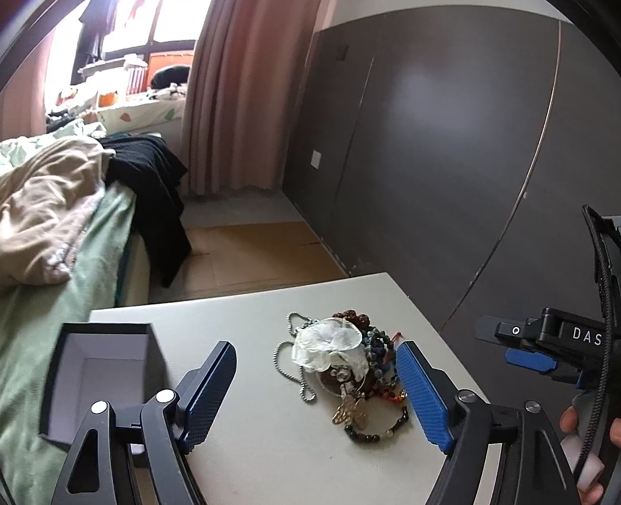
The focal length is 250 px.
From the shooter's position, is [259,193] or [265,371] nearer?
[265,371]

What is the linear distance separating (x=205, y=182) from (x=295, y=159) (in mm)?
575

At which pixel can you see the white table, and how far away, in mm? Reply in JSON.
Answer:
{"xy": [247, 464], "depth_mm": 146}

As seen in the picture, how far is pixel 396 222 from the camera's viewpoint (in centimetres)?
82.7

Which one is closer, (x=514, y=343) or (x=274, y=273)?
(x=514, y=343)

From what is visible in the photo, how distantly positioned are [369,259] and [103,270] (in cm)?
87.4

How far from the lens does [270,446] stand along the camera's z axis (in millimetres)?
165

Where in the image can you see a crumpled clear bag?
(326,346)

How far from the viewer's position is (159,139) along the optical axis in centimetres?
93.8

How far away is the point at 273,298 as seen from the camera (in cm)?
31.2

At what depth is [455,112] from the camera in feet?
1.81

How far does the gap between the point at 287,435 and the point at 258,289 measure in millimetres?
790

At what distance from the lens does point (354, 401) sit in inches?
7.82

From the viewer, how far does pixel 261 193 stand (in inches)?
65.94

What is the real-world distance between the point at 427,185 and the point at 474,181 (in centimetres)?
16.5

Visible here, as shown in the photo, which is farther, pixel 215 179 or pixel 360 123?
pixel 215 179

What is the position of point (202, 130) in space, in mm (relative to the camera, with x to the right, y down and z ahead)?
(-599, -693, 1205)

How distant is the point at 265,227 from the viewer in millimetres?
1325

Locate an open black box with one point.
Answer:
[102,373]

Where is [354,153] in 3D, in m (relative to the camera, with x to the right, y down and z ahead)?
(0.180, -0.418, 0.999)
